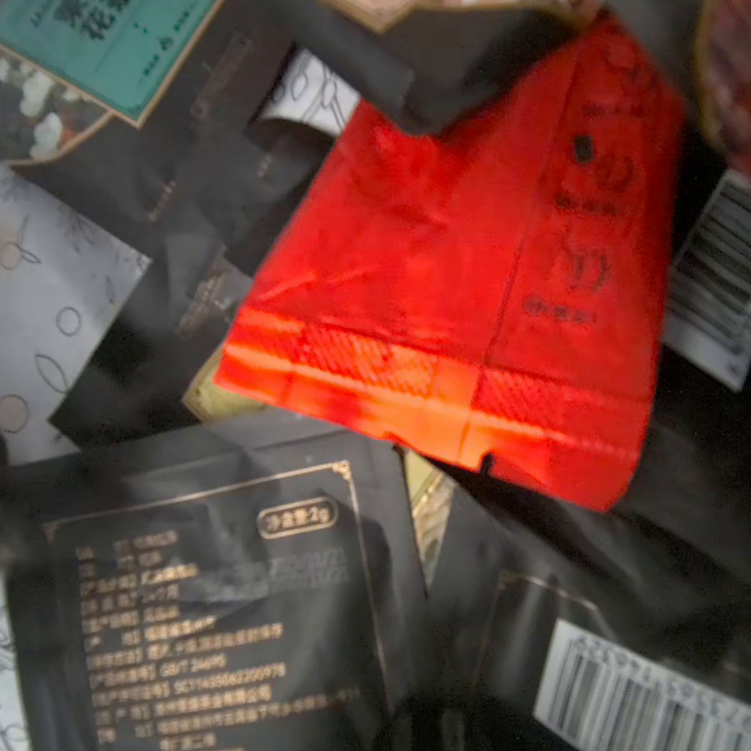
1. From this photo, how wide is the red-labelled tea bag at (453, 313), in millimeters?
~51 mm
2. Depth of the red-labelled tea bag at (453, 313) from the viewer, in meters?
~0.07 m
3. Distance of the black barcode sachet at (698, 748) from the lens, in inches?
~3 in
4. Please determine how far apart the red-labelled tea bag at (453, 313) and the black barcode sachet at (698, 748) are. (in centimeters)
~7 cm
